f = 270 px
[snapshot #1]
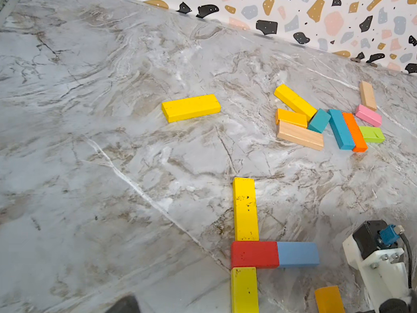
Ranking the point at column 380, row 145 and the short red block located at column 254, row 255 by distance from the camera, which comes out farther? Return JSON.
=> {"answer": "point at column 380, row 145"}
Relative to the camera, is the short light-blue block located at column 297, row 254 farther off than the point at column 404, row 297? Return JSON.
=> {"answer": true}
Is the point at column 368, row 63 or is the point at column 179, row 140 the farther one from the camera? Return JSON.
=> {"answer": "point at column 368, row 63"}
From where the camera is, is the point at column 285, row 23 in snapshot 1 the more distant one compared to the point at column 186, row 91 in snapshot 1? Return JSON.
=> {"answer": true}
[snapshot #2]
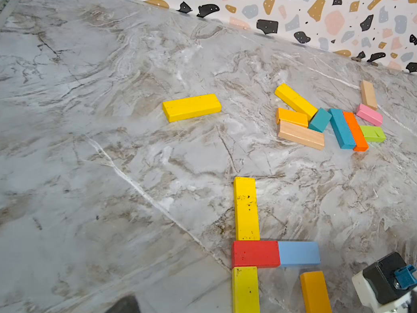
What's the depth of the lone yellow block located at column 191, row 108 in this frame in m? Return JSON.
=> {"answer_m": 0.454}
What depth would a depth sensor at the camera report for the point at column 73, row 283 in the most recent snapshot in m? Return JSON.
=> {"answer_m": 0.316}
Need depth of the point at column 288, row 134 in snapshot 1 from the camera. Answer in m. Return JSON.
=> {"answer_m": 0.460}
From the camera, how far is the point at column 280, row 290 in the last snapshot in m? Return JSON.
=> {"answer_m": 0.330}
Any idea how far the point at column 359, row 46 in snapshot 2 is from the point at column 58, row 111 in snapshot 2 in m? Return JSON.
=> {"answer_m": 0.716}
